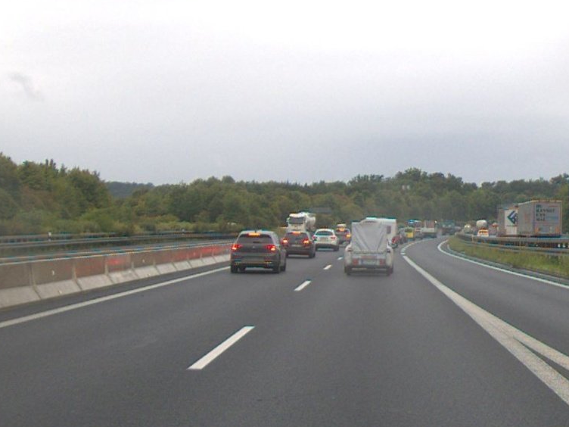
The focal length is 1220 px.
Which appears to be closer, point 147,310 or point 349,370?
point 349,370

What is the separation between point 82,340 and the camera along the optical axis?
17.1 meters

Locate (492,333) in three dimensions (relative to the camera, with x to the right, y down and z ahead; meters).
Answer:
(3.19, 1.76, 18.60)

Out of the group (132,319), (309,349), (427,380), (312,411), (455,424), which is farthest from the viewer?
(132,319)

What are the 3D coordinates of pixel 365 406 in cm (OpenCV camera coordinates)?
(70, 161, 1062)

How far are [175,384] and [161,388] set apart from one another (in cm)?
24

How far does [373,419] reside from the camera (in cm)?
1002

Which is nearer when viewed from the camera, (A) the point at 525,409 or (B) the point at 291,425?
(B) the point at 291,425

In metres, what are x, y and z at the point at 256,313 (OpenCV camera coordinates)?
(-0.51, 1.77, 22.75)

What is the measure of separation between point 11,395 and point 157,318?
9.83 meters

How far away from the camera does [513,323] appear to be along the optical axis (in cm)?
2037

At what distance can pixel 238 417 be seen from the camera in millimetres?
10170

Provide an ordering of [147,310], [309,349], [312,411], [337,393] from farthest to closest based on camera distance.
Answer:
1. [147,310]
2. [309,349]
3. [337,393]
4. [312,411]

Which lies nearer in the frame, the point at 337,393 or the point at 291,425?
the point at 291,425

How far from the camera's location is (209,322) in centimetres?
2073

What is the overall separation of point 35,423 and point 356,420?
254 centimetres

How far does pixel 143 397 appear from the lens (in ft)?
37.8

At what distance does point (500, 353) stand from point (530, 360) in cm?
113

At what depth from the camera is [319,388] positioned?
12035 mm

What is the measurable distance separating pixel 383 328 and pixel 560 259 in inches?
1299

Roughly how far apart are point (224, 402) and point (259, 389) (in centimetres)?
106

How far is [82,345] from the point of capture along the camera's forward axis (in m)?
16.7

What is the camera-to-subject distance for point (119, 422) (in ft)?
32.2
